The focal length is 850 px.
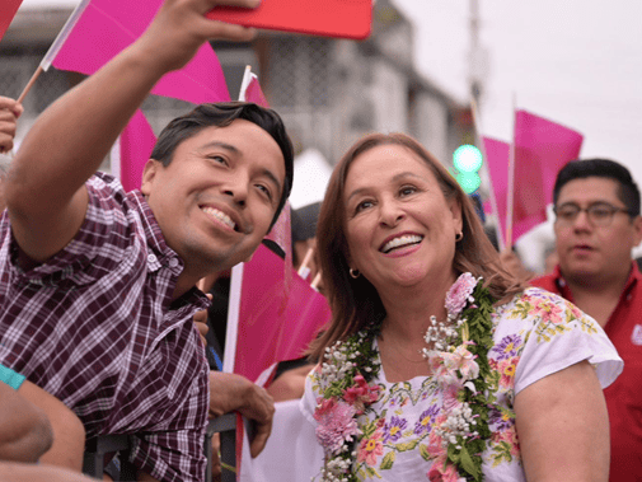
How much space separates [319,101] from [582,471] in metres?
17.9

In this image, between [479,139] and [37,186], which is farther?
[479,139]

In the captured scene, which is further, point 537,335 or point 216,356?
point 216,356

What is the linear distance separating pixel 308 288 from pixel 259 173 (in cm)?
127

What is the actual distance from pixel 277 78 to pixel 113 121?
61.3 feet

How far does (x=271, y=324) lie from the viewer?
303cm

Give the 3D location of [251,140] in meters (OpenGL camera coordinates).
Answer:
(-0.17, 0.25, -2.10)

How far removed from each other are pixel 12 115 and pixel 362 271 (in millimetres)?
1420

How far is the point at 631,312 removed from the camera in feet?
13.2

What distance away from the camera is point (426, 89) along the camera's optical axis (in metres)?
30.5

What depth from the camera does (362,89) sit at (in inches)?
820

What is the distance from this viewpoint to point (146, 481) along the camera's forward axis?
2.15m

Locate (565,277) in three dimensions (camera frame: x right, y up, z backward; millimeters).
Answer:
(1224, -185, -4272)

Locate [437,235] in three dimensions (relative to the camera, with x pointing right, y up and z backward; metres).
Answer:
(0.36, 0.02, -2.63)

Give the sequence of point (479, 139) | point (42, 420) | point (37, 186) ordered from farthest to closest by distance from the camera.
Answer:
1. point (479, 139)
2. point (37, 186)
3. point (42, 420)

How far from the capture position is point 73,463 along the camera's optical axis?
5.45ft

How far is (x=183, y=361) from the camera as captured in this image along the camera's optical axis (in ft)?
6.80

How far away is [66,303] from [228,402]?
2.80ft

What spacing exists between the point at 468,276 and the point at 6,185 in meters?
1.52

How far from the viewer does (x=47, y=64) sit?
265 centimetres

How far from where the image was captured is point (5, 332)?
174 cm

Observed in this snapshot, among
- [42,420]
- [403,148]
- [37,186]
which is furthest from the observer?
[403,148]
